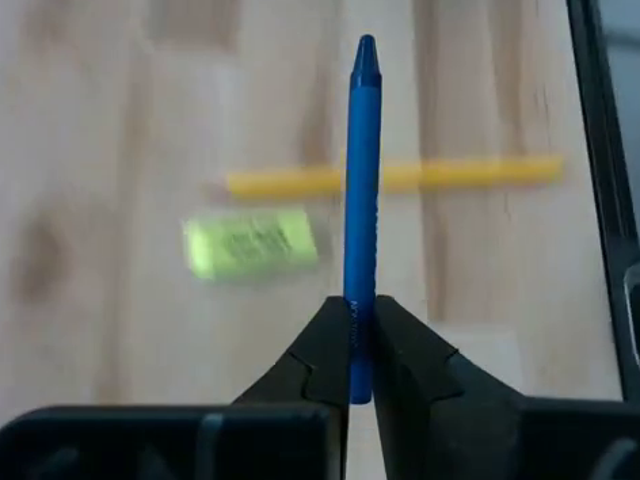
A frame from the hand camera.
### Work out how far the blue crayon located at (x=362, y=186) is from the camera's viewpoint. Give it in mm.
95

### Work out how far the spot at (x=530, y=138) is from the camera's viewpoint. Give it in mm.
217

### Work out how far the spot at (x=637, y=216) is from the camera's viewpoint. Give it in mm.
215

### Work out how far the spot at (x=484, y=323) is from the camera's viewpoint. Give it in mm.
191

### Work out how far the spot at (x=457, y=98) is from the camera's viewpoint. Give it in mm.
215

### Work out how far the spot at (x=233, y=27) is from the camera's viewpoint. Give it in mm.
203

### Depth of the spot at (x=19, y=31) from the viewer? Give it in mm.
185

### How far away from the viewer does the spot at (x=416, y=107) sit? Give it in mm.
210

